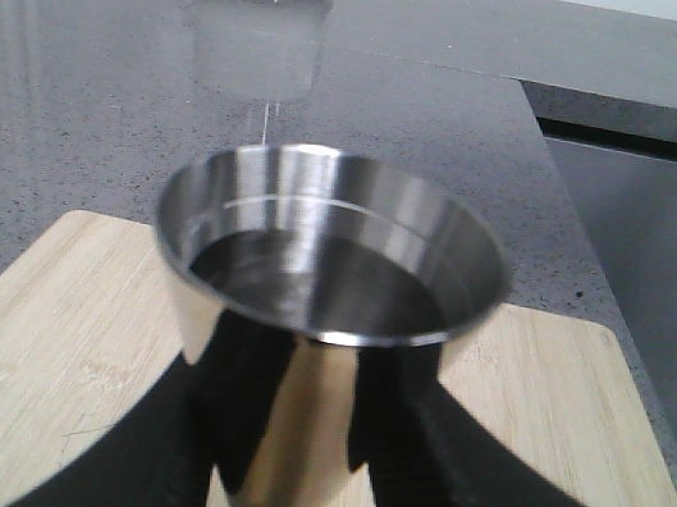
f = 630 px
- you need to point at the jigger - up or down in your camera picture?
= up
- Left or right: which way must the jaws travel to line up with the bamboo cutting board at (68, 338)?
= left
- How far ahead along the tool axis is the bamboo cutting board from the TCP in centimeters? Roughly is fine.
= 12
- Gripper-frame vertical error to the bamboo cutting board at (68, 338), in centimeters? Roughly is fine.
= 7 down
